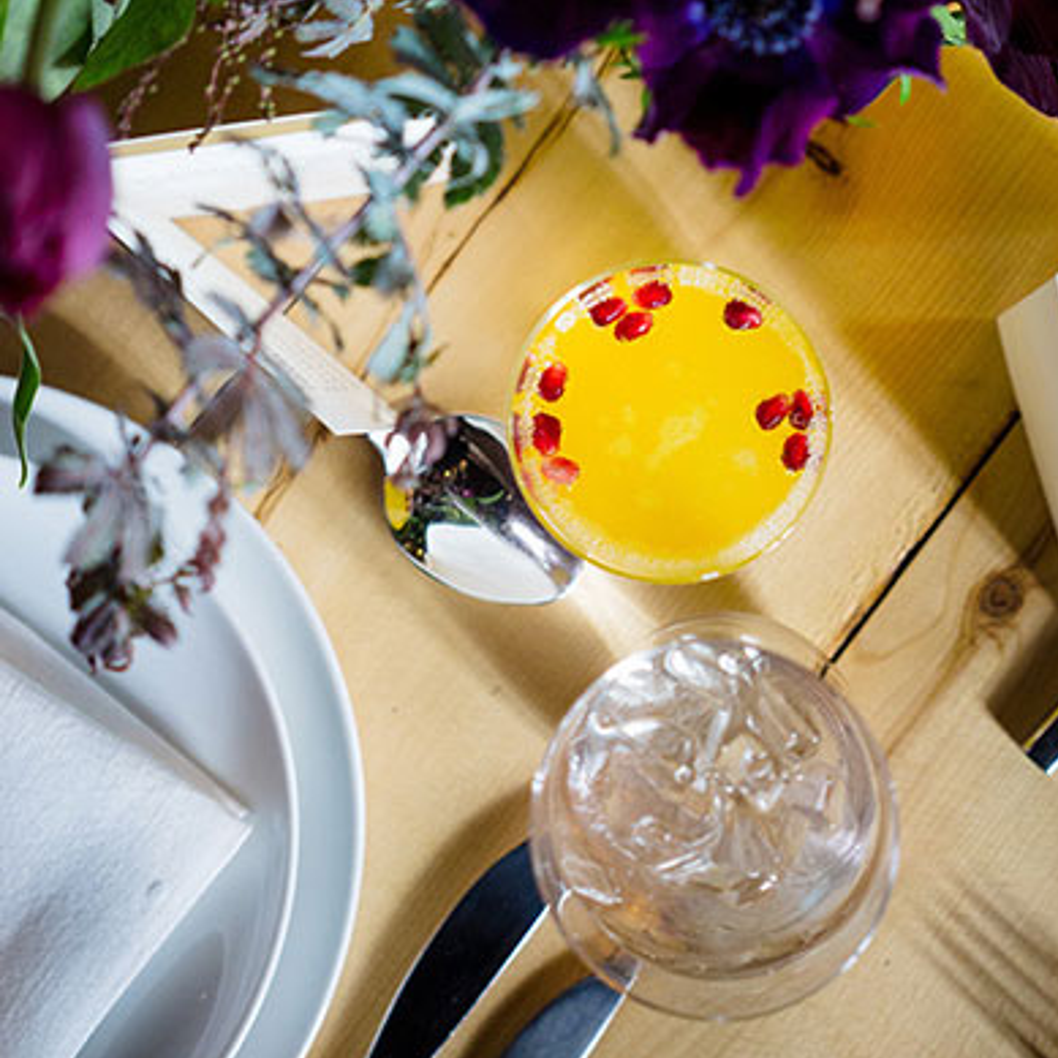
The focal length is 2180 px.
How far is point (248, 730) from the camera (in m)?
0.548
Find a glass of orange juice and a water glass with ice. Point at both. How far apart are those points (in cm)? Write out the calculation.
Glass of orange juice: pixel (670, 422), depth ≈ 57.3 cm
Water glass with ice: pixel (716, 822), depth ≈ 59.2 cm
Difference across the image ≈ 11.0 cm
Depth difference = 59.2 - 57.3 = 1.9 cm
Straight-line distance = √(difference across the image² + depth difference²) = √(11.0² + 1.9²) = 11.2 cm
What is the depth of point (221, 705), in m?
0.551
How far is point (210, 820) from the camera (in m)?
0.534
